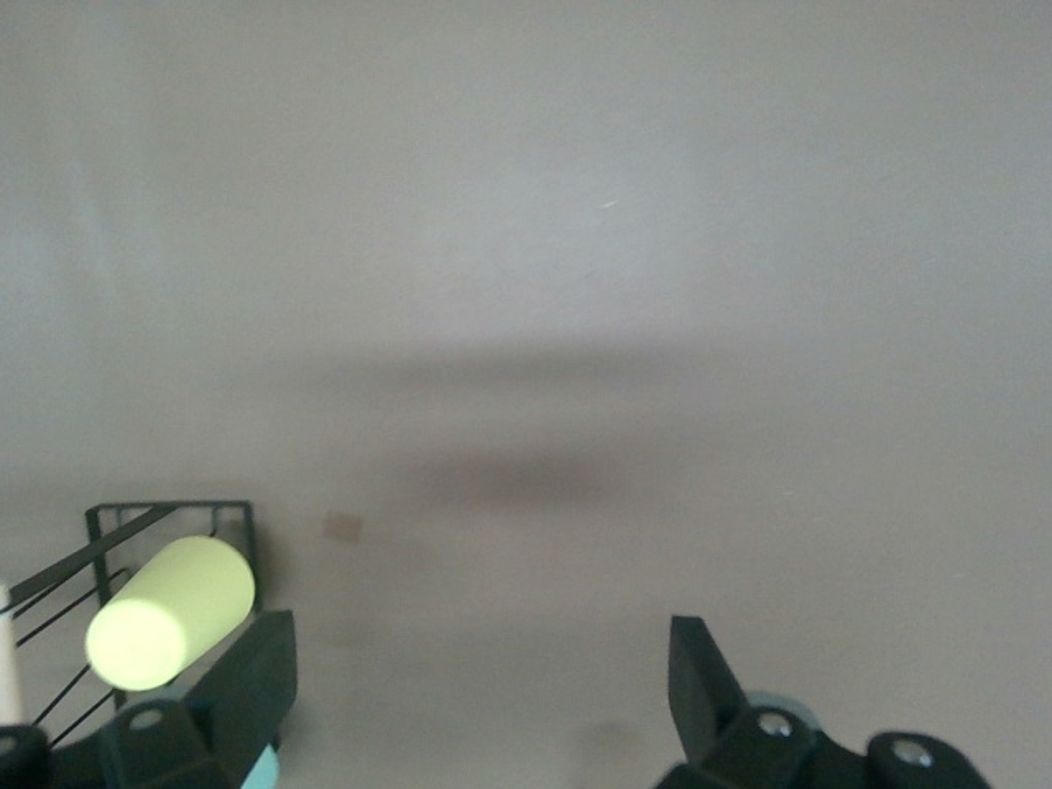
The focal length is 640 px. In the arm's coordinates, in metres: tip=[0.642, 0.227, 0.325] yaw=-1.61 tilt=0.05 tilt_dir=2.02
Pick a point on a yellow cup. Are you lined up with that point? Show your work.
Yellow cup: at (191, 592)
Going straight down, the gripper lands at: (530, 415)
Error right in the picture ~ -0.206 m
Error up in the picture ~ -0.087 m
Picture right, in the arm's axes = (cos(yaw), sin(yaw)) = (cos(-1.61), sin(-1.61)) = (-0.039, -0.999)
Picture up, in the arm's axes = (-sin(yaw), cos(yaw)) = (0.999, -0.039)
Move = error right * picture right + error up * picture up = -0.206 * (-0.039, -0.999) + (-0.087) * (0.999, -0.039) = (-0.079, 0.209) m
Goal = tip + move = (0.642, 0.227) + (-0.079, 0.209) = (0.563, 0.436) m
Distance to move = sqrt((-0.079)**2 + 0.209**2) = 0.223 m
Lined up (within 0.02 m)? 0.223 >= 0.02, so no
